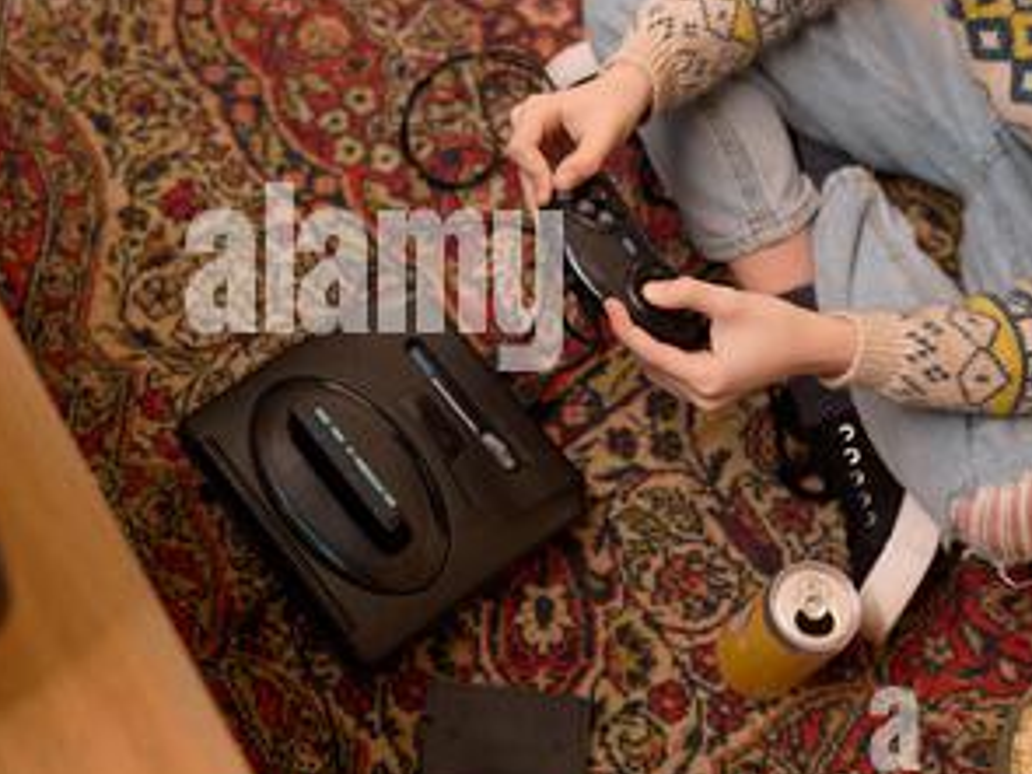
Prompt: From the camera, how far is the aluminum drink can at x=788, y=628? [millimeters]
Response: Its depth is about 1541 mm.

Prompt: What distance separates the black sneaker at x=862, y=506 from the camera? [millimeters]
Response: Maybe 1672 mm.

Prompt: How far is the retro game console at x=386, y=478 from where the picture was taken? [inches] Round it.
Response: Its depth is about 62 in.

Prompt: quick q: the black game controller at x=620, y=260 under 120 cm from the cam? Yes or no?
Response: No.

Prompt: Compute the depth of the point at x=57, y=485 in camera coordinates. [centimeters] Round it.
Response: The depth is 124 cm.

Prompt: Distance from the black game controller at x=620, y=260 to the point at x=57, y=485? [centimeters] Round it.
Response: Just about 54 cm.

